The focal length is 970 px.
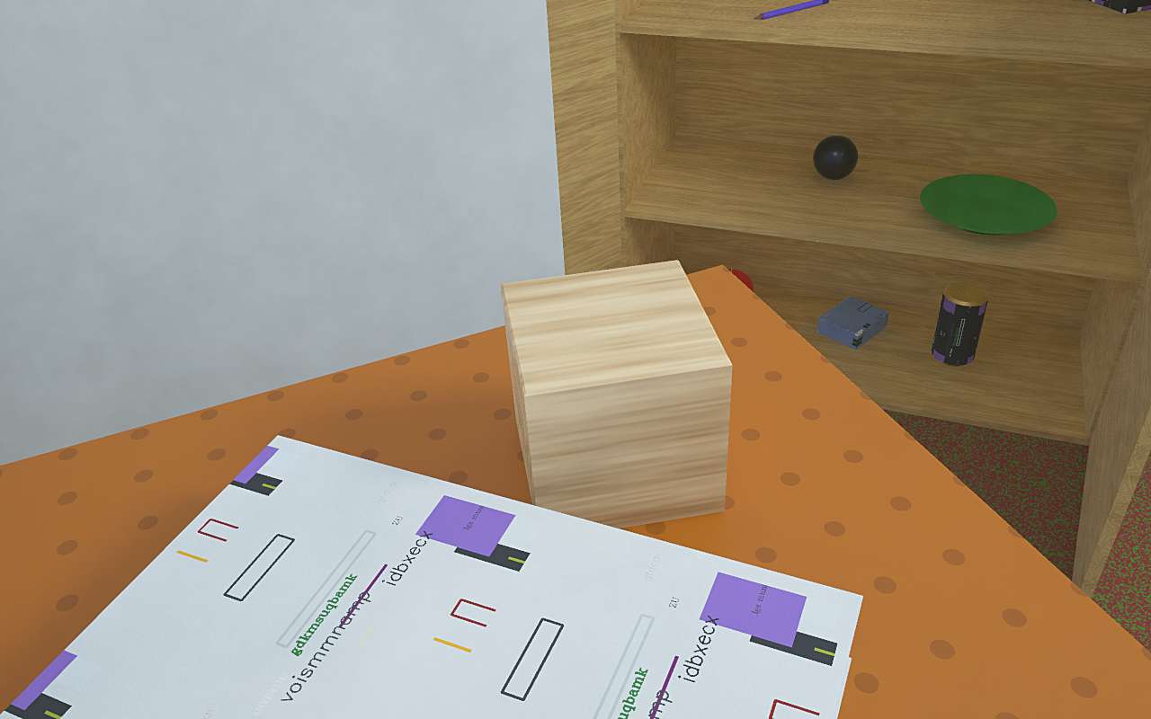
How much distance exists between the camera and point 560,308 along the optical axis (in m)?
0.308

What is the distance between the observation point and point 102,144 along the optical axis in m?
0.533

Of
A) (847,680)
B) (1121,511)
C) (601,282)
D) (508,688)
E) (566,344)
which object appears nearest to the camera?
(508,688)

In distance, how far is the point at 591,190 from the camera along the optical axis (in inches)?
54.98

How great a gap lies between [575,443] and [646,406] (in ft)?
0.078

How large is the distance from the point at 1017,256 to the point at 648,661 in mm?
1208

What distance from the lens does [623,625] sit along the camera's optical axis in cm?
24.9

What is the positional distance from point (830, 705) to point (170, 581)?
178 millimetres

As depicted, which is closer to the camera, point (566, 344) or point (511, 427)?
point (566, 344)

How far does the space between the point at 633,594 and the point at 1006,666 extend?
0.105 metres

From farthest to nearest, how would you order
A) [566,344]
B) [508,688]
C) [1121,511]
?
[1121,511] → [566,344] → [508,688]

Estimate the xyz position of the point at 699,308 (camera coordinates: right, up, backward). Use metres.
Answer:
(0.039, 0.016, -0.304)

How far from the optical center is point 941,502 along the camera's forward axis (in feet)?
1.034

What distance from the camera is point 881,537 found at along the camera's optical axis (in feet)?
1.000

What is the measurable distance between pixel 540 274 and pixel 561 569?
0.445 meters

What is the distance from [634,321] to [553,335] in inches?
1.01

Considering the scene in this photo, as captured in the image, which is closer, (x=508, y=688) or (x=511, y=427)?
(x=508, y=688)

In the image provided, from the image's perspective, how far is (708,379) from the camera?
283 millimetres

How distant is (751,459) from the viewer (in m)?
0.336

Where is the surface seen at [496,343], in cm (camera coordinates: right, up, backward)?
(-3.2, 0.6, -40.0)

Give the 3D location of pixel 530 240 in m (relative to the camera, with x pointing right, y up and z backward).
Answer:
(-0.031, 0.083, -0.676)

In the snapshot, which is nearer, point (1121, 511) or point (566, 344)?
point (566, 344)

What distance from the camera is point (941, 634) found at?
0.275m
